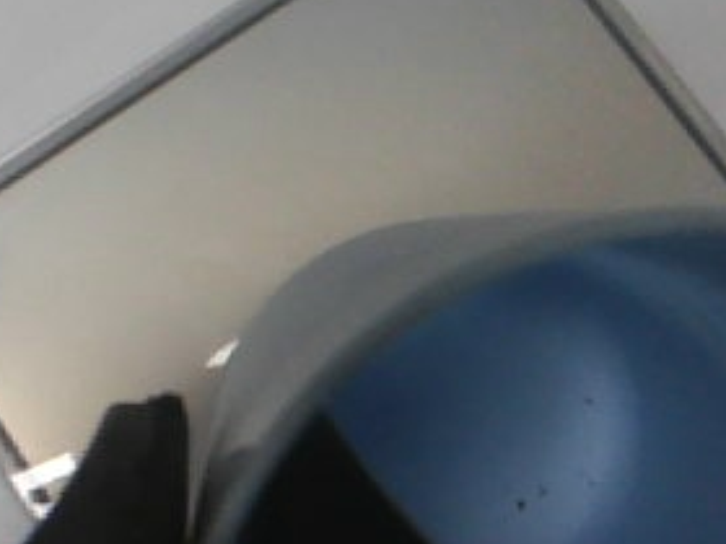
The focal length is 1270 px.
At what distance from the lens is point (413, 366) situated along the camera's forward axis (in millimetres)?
199

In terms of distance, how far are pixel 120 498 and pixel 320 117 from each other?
13.4 cm

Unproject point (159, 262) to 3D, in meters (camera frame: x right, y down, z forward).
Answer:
(-0.036, -0.001, 0.223)

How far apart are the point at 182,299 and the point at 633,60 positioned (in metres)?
0.093

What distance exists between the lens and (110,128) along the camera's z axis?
0.225 m

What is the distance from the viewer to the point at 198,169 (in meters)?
0.224

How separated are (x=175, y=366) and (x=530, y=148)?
0.074 metres

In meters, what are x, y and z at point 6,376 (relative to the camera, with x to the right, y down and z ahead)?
(-0.062, 0.019, 0.219)

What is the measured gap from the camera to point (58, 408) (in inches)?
8.64

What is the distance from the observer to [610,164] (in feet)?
0.764

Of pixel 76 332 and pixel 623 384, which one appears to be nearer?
pixel 623 384

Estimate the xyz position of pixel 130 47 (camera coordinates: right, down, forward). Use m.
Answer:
(-0.049, -0.047, 0.263)

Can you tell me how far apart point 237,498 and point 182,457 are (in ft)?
0.043

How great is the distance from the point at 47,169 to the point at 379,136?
0.060 meters

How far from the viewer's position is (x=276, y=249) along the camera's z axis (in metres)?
0.223

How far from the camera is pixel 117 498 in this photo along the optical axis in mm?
101

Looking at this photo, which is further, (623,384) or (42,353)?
(42,353)

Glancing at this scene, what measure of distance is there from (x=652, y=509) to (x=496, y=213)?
59 mm

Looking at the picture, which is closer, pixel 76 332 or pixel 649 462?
pixel 649 462

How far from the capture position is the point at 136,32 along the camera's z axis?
264 millimetres

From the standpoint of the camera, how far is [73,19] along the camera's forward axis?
263 millimetres
